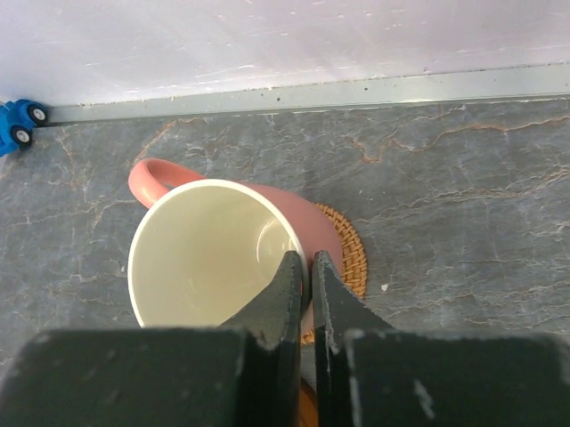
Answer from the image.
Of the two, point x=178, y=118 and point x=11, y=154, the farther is point x=11, y=154.
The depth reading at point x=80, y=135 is 47 centimetres.
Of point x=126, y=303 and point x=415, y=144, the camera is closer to point x=415, y=144.
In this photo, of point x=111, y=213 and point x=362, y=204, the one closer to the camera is point x=362, y=204.
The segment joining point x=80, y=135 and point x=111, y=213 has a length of 13 centimetres.
